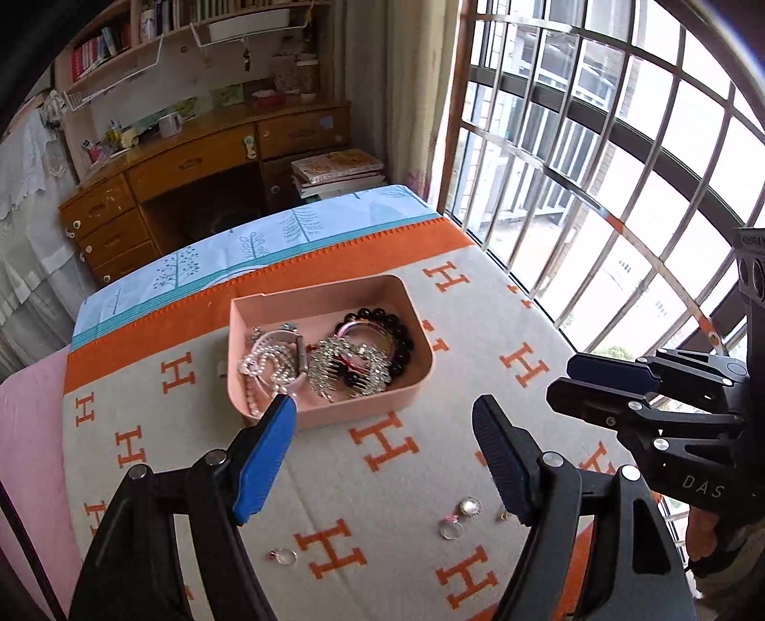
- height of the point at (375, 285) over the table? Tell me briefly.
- It's 35 mm up.
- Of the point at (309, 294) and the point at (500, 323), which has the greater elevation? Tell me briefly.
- The point at (309, 294) is higher.
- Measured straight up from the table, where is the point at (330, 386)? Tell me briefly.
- Its height is 16 mm.
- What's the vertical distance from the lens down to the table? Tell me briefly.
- It's 258 mm up.
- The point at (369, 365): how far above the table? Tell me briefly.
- It's 25 mm up.
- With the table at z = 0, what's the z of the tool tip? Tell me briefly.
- The drop is 132 mm.
